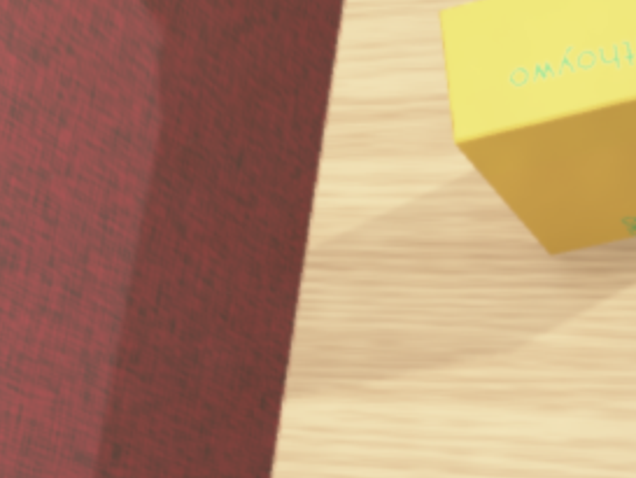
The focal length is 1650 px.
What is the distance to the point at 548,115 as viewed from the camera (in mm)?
390

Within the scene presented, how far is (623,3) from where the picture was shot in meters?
0.392

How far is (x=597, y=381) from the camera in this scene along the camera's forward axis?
45.6 cm

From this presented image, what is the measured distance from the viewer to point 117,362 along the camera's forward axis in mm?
763
